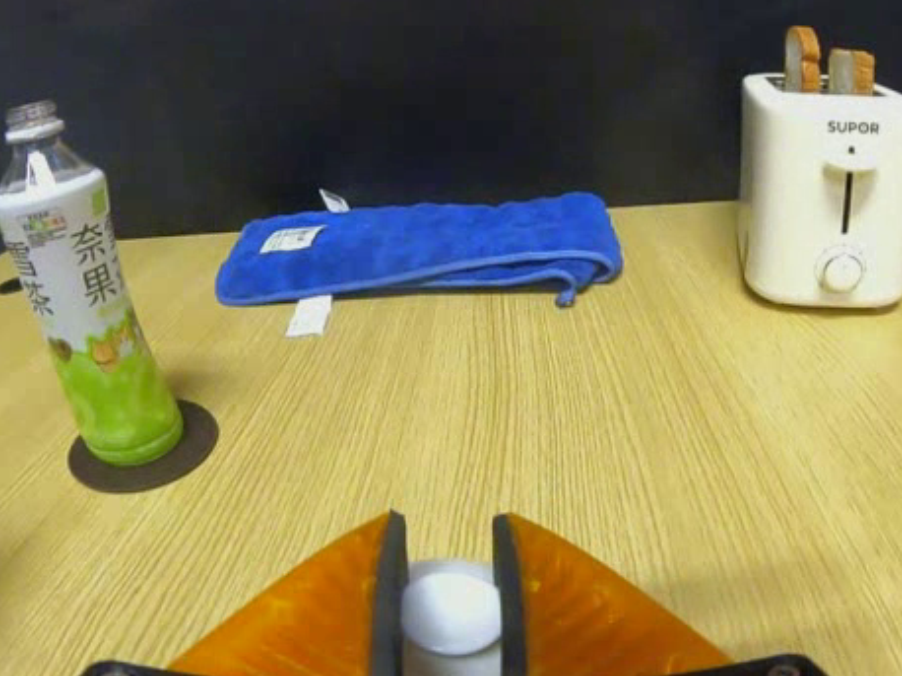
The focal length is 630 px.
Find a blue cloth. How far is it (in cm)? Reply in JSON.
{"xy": [526, 243], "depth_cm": 53.1}
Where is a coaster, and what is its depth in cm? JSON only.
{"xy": [115, 479], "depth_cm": 29.1}
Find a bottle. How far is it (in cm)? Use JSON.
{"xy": [54, 194], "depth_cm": 23.4}
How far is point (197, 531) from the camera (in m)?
0.256
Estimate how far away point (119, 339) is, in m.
0.274
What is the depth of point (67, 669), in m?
0.162
